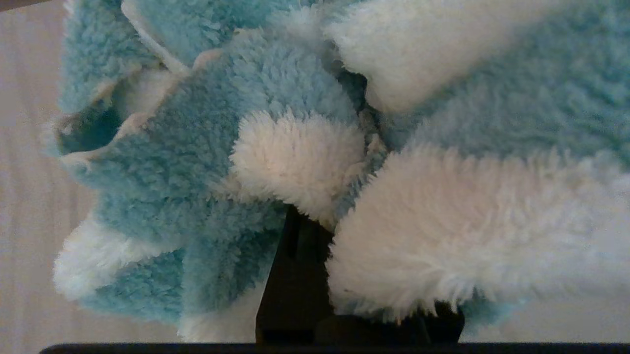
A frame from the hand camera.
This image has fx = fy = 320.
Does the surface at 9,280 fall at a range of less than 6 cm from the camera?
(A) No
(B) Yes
(A)
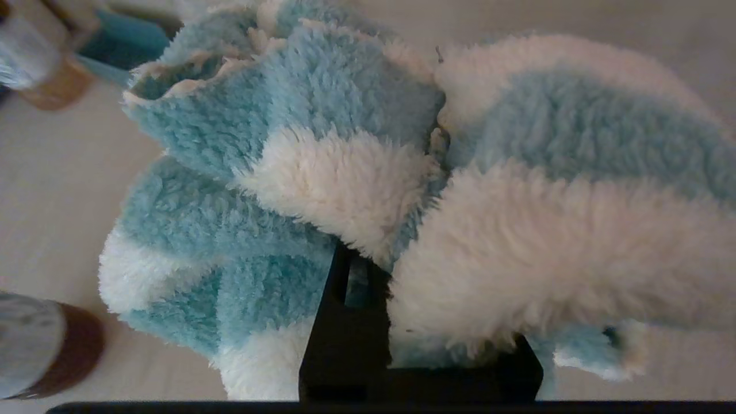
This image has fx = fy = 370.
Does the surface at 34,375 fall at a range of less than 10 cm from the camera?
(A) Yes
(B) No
(B)
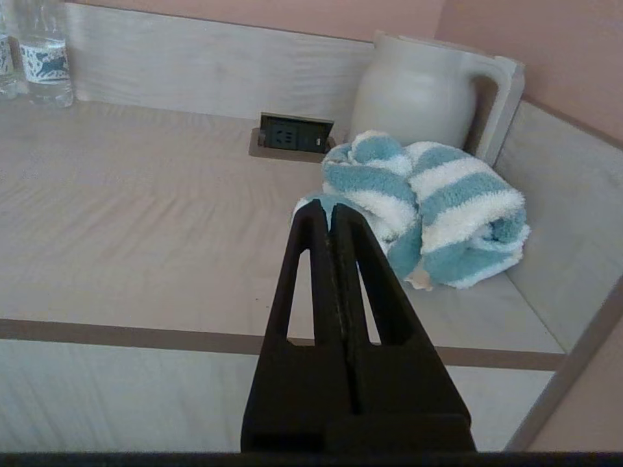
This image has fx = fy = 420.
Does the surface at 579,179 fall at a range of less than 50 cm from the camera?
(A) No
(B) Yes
(B)
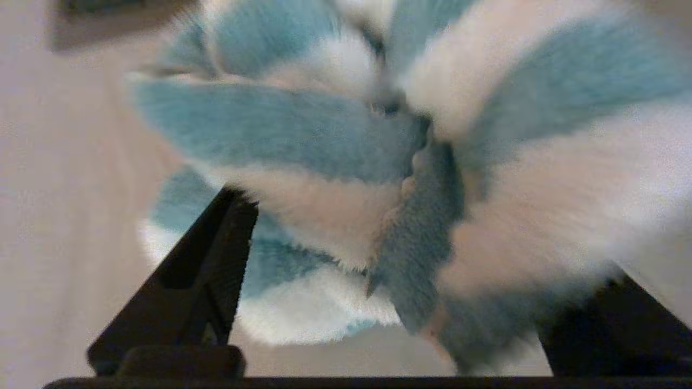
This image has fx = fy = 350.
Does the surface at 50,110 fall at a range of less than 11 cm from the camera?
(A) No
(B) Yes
(A)
